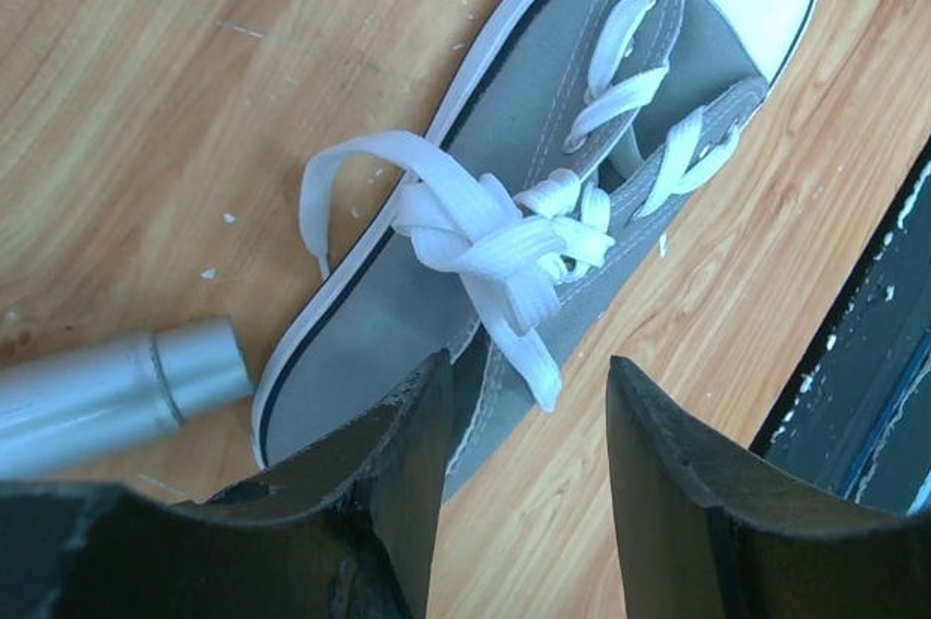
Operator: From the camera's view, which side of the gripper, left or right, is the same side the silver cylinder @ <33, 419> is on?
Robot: left
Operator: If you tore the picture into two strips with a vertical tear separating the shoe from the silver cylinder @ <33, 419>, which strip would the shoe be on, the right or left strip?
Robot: right
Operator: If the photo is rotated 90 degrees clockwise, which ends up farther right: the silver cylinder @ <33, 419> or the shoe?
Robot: the shoe
